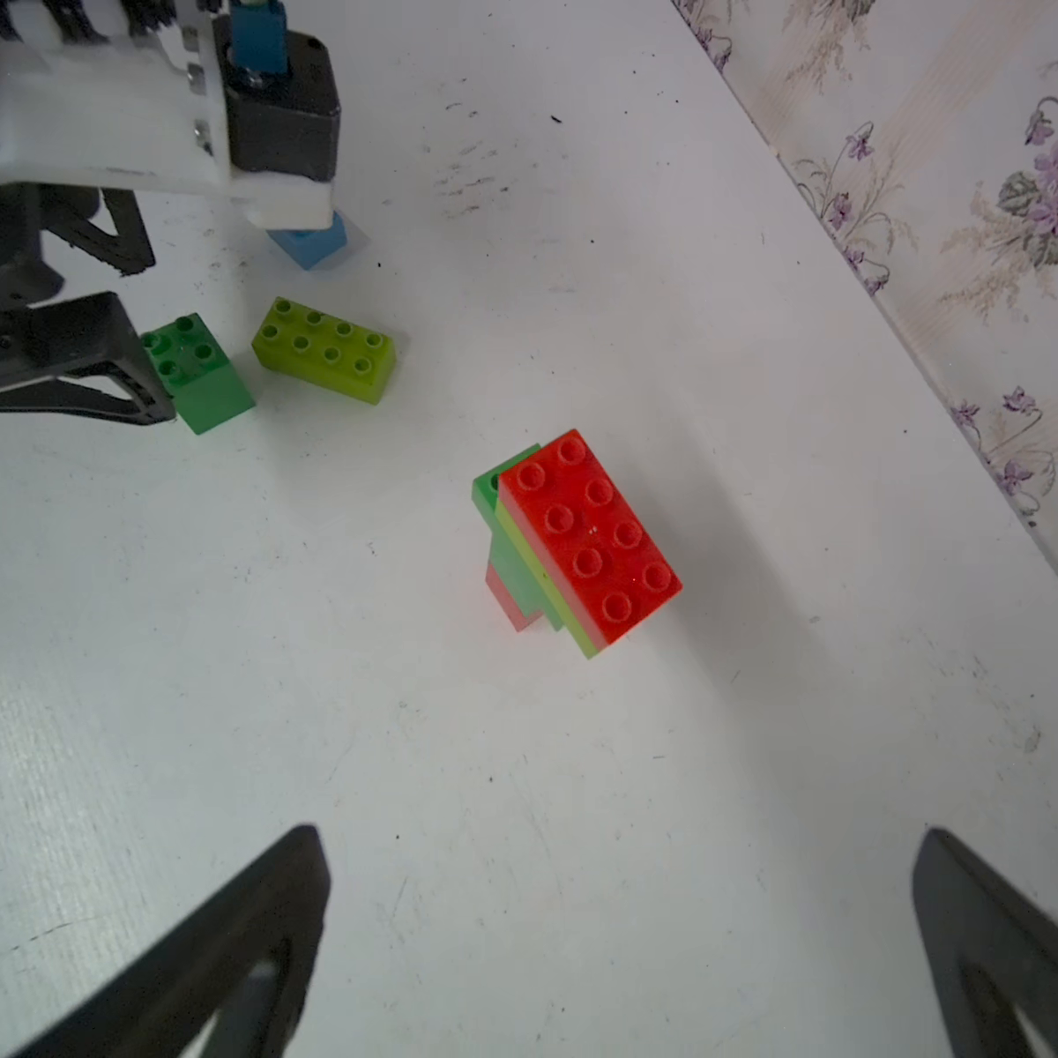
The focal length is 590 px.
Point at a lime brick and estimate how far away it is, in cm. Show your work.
Location: (309, 343)
Edge pixels: (259, 327), (390, 374)
Span in pixels = √((390 - 259)² + (374 - 327)²) = 139 px
Physical span ≈ 7.1 cm
Depth = focal length · physical span / span in pixels = 590 · 7.1 / 139 = 30.1 cm
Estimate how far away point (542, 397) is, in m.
0.364
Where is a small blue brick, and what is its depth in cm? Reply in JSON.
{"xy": [309, 248], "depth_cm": 34.4}
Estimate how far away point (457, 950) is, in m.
0.265
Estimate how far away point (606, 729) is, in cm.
31.0
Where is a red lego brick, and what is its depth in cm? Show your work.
Location: (614, 578)
Edge pixels: (530, 456), (642, 620)
Span in pixels = √((642 - 530)² + (620 - 456)²) = 199 px
Physical span ≈ 6.3 cm
Depth = focal length · physical span / span in pixels = 590 · 6.3 / 199 = 18.7 cm
